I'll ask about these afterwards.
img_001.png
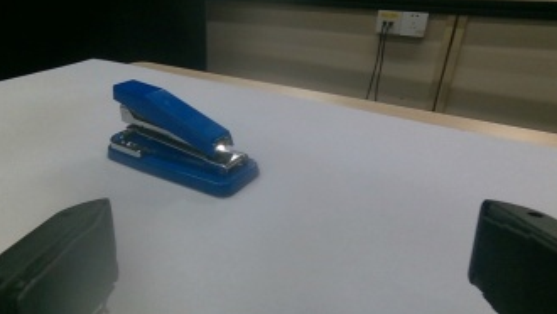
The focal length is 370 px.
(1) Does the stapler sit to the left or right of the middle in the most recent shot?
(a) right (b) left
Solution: b
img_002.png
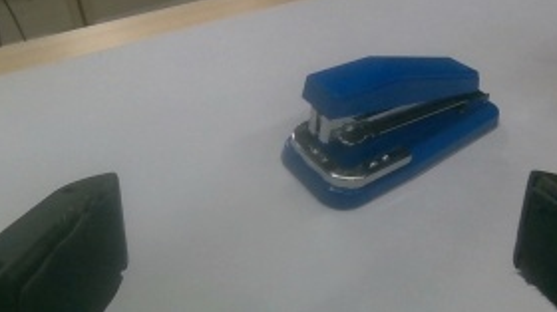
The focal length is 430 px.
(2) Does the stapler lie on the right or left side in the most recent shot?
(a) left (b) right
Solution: b
